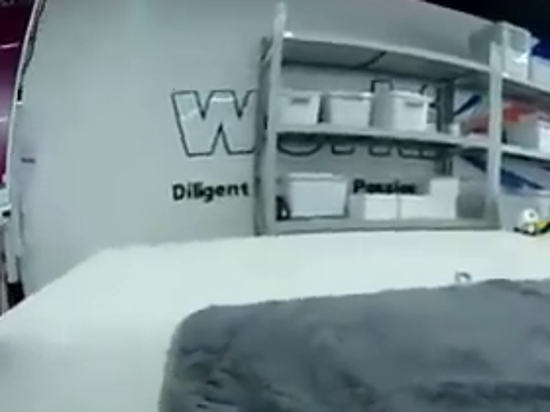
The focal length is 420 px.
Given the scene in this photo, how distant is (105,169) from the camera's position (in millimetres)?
2686

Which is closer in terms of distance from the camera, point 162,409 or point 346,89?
point 162,409

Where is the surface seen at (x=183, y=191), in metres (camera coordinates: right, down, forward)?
(-0.633, -0.121, 2.847)

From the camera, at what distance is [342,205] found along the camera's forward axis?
268.0 centimetres

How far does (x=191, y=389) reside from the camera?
24.5 centimetres

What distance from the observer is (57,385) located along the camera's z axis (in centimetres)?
27.1

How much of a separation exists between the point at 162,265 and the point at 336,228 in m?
1.835

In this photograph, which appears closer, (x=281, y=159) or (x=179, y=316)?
(x=179, y=316)

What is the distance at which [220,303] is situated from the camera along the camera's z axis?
0.479 meters

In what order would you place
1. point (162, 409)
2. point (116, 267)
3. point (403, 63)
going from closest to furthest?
point (162, 409), point (116, 267), point (403, 63)

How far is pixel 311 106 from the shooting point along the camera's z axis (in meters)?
2.515

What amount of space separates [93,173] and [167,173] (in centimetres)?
53.1

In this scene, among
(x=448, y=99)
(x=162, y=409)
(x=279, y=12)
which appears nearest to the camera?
(x=162, y=409)

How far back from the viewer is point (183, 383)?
258 millimetres

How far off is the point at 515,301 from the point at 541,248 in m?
0.668

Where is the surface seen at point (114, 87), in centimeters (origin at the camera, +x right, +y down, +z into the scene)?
(-114.2, -85.4, 267.6)

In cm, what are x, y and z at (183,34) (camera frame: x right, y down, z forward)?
(-72.1, -124.2, 279.5)

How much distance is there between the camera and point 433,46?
3165mm

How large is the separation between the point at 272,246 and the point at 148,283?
1.426 feet

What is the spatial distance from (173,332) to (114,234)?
254.6 centimetres

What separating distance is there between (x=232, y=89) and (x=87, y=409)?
9.271 feet

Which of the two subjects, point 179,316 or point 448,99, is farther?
point 448,99

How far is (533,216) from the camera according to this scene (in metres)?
1.279
